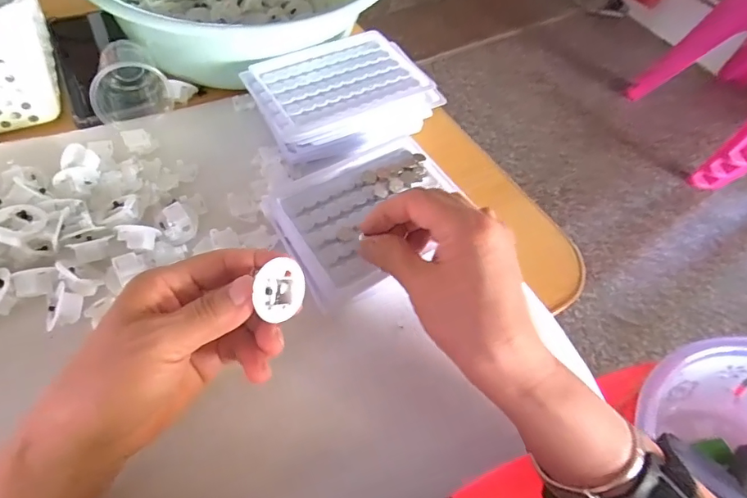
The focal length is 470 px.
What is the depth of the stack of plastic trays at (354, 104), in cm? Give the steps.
Opposite edges: (264, 118), (425, 73)
Actual span ≈ 14.7 cm
Span in pixels = sqrt((425 - 264)^2 + (118 - 73)^2) = 167 px
Distance from the camera = focal length * actual span / span in pixels = 470 * 14.7 / 167 = 41.4 cm
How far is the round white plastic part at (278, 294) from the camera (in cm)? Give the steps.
Opposite edges: (278, 256), (278, 324)
Actual span ≈ 3.5 cm
Span in pixels = 324 - 256 = 68 px
Distance from the camera = focal length * actual span / span in pixels = 470 * 3.5 / 68 = 24.2 cm
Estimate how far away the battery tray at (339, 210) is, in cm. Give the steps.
Opposite edges: (292, 257), (442, 171)
Actual span ≈ 13.0 cm
Span in pixels = sqrt((442 - 292)^2 + (257 - 171)^2) = 173 px
Distance from the camera = focal length * actual span / span in pixels = 470 * 13.0 / 173 = 35.3 cm
